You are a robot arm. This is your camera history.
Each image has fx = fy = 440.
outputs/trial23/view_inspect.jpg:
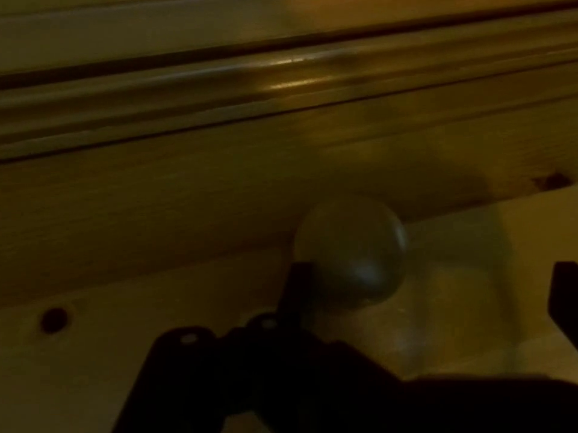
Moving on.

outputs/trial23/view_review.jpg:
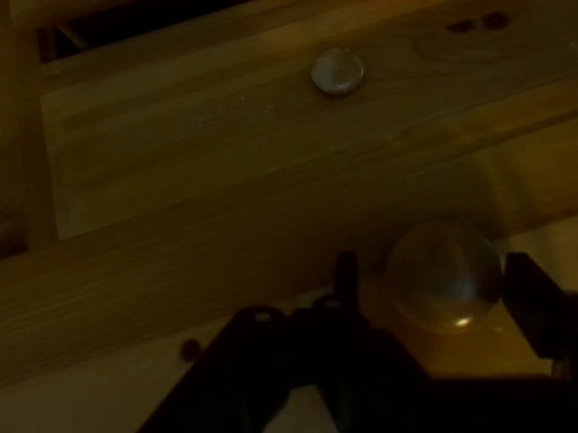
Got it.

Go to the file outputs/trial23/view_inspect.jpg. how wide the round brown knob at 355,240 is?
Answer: ~0.04 m
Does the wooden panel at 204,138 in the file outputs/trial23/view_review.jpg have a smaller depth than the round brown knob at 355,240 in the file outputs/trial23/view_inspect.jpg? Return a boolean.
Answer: false
